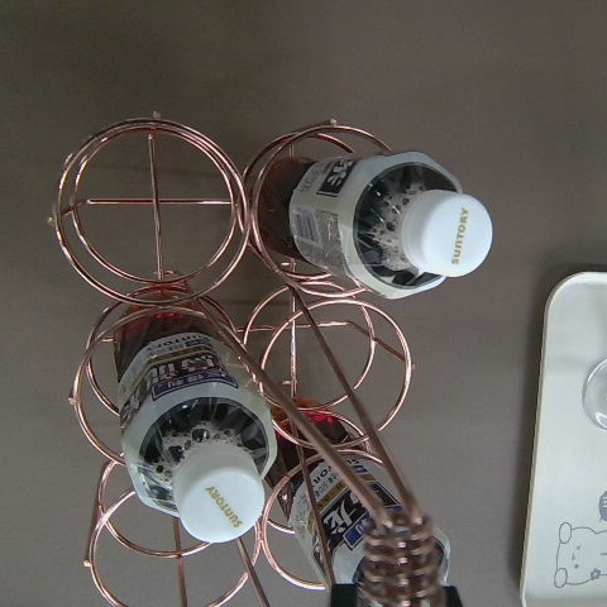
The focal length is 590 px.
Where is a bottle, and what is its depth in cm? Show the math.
Position in the image: (387, 221)
Edge pixels: (373, 155), (377, 292)
Size in the image = sqrt((377 - 373)**2 + (292 - 155)**2) = 137 px
Physical size ~ 6.2 cm
Distance from the camera = focal length * physical size / size in the image = 590 * 6.2 / 137 = 26.7 cm
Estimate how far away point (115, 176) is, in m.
0.421
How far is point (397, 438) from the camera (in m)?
0.478
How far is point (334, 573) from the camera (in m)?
0.292
